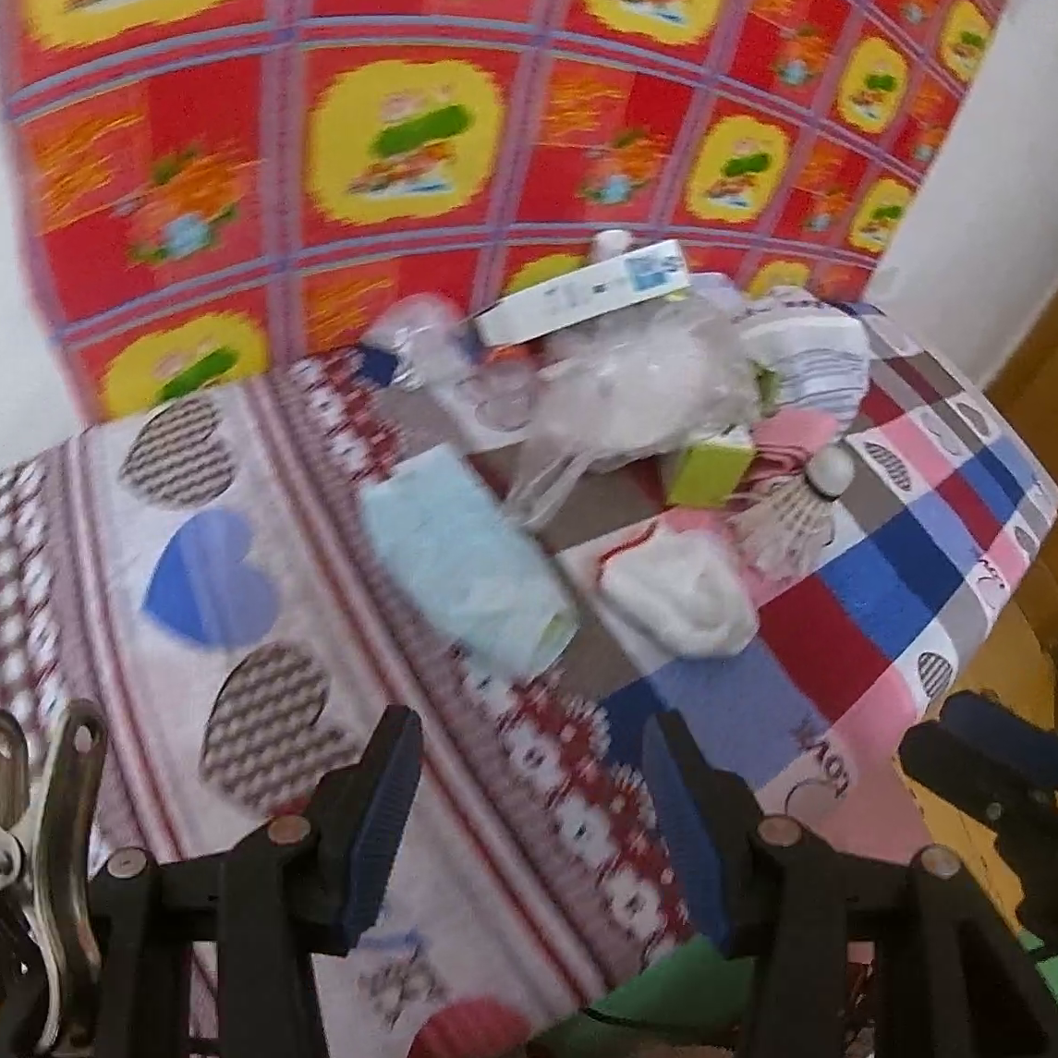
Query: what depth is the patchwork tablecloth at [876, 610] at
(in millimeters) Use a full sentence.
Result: Measured from the camera, the patchwork tablecloth at [876, 610] is 320 millimeters away.
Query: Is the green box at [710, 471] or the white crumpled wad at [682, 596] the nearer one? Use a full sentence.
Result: In the comparison between the green box at [710, 471] and the white crumpled wad at [682, 596], the closer to the camera is the white crumpled wad.
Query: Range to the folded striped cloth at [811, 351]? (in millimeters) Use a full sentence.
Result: The depth of the folded striped cloth at [811, 351] is 348 millimeters.
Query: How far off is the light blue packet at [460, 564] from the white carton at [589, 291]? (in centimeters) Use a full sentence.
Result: The distance of the white carton at [589, 291] from the light blue packet at [460, 564] is about 18.7 centimeters.
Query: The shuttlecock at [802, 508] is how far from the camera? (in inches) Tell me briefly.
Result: The depth of the shuttlecock at [802, 508] is 11.3 inches.
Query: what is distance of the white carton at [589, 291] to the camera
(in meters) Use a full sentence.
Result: From the viewpoint of this photo, the white carton at [589, 291] is 0.311 meters away.
